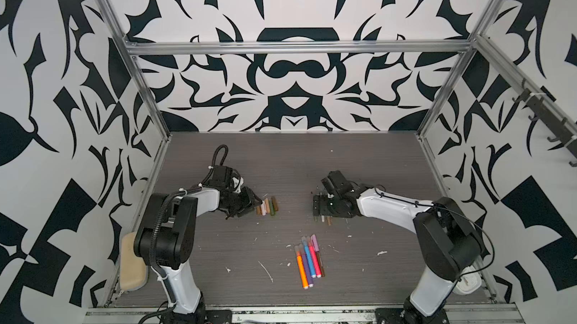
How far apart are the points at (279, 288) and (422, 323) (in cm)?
38.4
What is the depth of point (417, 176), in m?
1.097
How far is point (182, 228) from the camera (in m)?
0.510
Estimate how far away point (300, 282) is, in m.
0.823
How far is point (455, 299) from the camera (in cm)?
79.4
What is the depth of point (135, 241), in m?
0.503
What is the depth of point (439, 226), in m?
0.490
